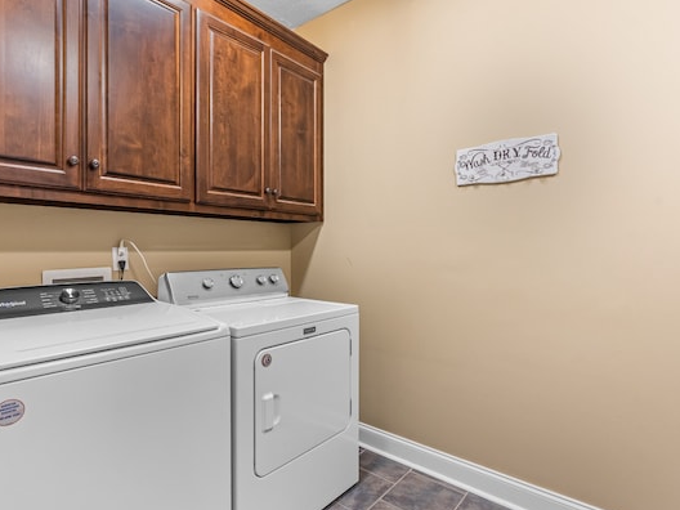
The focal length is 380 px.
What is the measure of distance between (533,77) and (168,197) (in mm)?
1620

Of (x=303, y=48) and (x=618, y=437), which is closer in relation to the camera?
(x=618, y=437)

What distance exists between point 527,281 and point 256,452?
1.29 m

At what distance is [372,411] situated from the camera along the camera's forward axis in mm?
2165

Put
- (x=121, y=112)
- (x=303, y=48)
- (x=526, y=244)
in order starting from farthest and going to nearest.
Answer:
(x=303, y=48) > (x=526, y=244) > (x=121, y=112)

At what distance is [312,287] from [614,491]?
1682 millimetres

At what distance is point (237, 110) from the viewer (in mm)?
1778

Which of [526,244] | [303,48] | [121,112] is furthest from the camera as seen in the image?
[303,48]

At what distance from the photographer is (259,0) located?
2088 mm

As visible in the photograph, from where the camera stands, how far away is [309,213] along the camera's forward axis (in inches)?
87.6

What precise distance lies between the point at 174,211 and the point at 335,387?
1051 millimetres

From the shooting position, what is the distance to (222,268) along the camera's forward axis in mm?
2090

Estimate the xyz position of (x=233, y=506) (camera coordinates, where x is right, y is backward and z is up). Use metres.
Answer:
(-0.37, -1.28, -0.87)

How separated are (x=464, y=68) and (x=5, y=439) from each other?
82.6 inches

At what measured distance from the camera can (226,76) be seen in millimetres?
1720

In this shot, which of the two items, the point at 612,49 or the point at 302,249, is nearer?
the point at 612,49

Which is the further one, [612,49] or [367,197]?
[367,197]

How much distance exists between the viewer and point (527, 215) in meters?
1.65

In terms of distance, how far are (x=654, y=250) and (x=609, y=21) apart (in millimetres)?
872

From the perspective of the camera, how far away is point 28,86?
3.81 ft

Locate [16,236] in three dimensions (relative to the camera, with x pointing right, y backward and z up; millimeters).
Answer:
(-1239, -1381, 71)

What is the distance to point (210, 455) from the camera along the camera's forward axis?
118cm

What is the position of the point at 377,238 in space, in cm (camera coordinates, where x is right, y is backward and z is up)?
(21, -211, 9)
